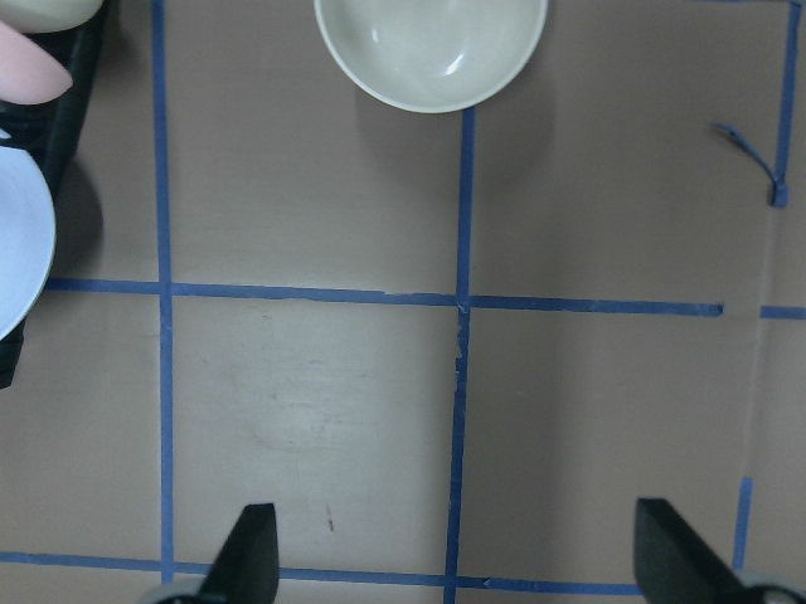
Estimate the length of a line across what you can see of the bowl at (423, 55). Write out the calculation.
True size ≈ 12.8 cm
Opposite edges: (333, 56), (530, 56)
Apparent size = 530 − 333 = 197 px
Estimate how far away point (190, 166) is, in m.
0.453
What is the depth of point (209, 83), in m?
0.445
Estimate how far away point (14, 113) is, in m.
0.414
